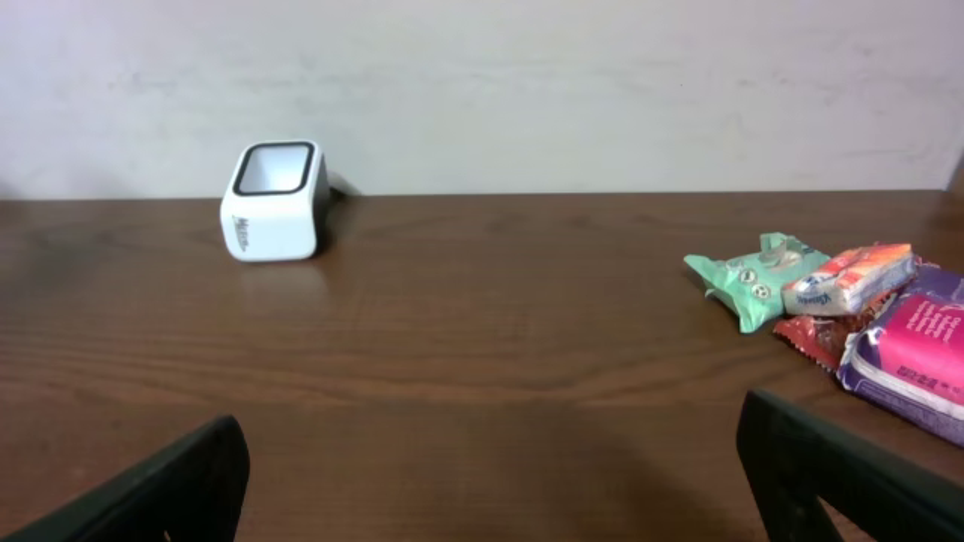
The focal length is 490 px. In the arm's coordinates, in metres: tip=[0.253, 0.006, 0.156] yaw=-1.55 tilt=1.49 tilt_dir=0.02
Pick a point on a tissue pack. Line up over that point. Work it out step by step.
Tissue pack: pixel (854, 274)
Spot straight below the gripper: below the picture
Offset right in the picture ≈ 0.257 m
Offset up in the picture ≈ 0.224 m
Picture right, in the arm's axes = (cos(yaw), sin(yaw)) = (cos(-1.55), sin(-1.55)) = (0.021, -1.000)
Picture up, in the arm's axes = (-sin(yaw), cos(yaw)) = (1.000, 0.021)
Move = offset right * picture right + offset up * picture up = 0.257 * (0.021, -1.000) + 0.224 * (1.000, 0.021) = (0.229, -0.252) m
Target = tip + move = (0.253, 0.006) + (0.229, -0.252) = (0.482, -0.246) m
Distance to move = sqrt(0.229^2 + (-0.252)^2) = 0.341 m
Lined up before the move (within 0.02 m)? 0.341 >= 0.02, so no
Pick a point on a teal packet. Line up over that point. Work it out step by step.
Teal packet: pixel (756, 274)
Spot straight below the gripper: below the picture
Offset right in the picture ≈ 0.216 m
Offset up in the picture ≈ 0.266 m
Picture right, in the arm's axes = (cos(yaw), sin(yaw)) = (cos(-1.55), sin(-1.55)) = (0.021, -1.000)
Picture up, in the arm's axes = (-sin(yaw), cos(yaw)) = (1.000, 0.021)
Move = offset right * picture right + offset up * picture up = 0.216 * (0.021, -1.000) + 0.266 * (1.000, 0.021) = (0.271, -0.210) m
Target = tip + move = (0.253, 0.006) + (0.271, -0.210) = (0.524, -0.204) m
Distance to move = sqrt(0.271^2 + (-0.210)^2) = 0.343 m
Lined up before the move (within 0.02 m)? 0.343 >= 0.02, so no
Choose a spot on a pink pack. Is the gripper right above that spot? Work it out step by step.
Pink pack: pixel (918, 350)
Spot straight below the gripper: below the picture
Offset right in the picture ≈ 0.255 m
Offset up in the picture ≈ 0.160 m
Picture right, in the arm's axes = (cos(yaw), sin(yaw)) = (cos(-1.55), sin(-1.55)) = (0.021, -1.000)
Picture up, in the arm's axes = (-sin(yaw), cos(yaw)) = (1.000, 0.021)
Move = offset right * picture right + offset up * picture up = 0.255 * (0.021, -1.000) + 0.160 * (1.000, 0.021) = (0.165, -0.252) m
Target = tip + move = (0.253, 0.006) + (0.165, -0.252) = (0.418, -0.246) m
Distance to move = sqrt(0.165^2 + (-0.252)^2) = 0.301 m
Lined up (within 0.02 m)? 0.301 >= 0.02, so no
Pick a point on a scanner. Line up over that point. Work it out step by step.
Scanner: pixel (274, 199)
Spot straight below the gripper: below the picture
Offset right in the picture ≈ -0.190 m
Offset up in the picture ≈ 0.354 m
Picture right, in the arm's axes = (cos(yaw), sin(yaw)) = (cos(-1.55), sin(-1.55)) = (0.021, -1.000)
Picture up, in the arm's axes = (-sin(yaw), cos(yaw)) = (1.000, 0.021)
Move = offset right * picture right + offset up * picture up = -0.190 * (0.021, -1.000) + 0.354 * (1.000, 0.021) = (0.350, 0.197) m
Target = tip + move = (0.253, 0.006) + (0.350, 0.197) = (0.603, 0.203) m
Distance to move = sqrt(0.350^2 + 0.197^2) = 0.402 m
Lined up before the move (within 0.02 m)? 0.402 >= 0.02, so no
